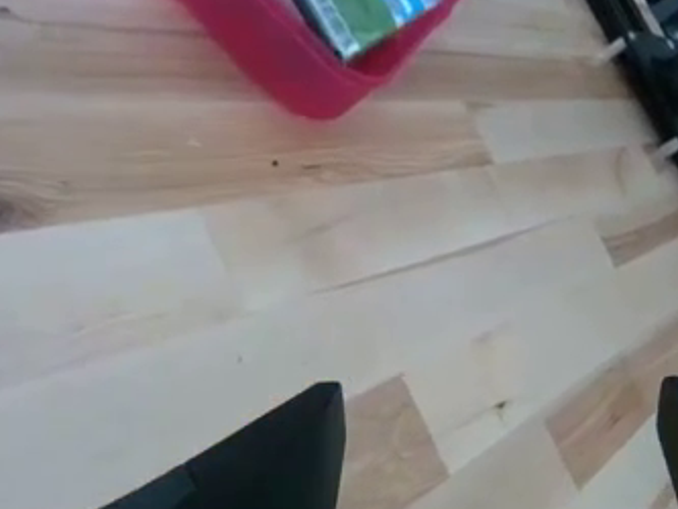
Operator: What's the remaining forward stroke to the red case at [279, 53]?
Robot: roughly 18.5 cm
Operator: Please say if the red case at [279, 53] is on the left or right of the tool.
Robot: left
